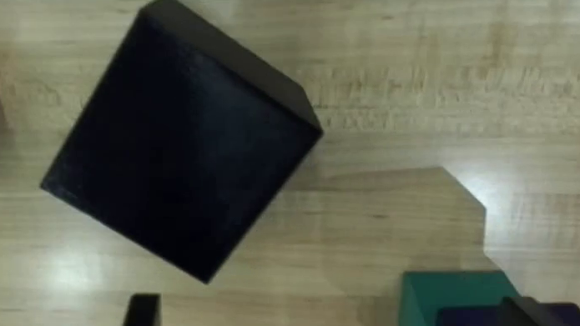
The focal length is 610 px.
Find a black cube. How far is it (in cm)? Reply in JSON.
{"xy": [195, 134], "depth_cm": 18.7}
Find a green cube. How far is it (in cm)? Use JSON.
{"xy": [436, 290], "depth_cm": 26.5}
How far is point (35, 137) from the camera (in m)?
0.264
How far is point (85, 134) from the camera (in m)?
0.189
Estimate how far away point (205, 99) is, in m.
0.182
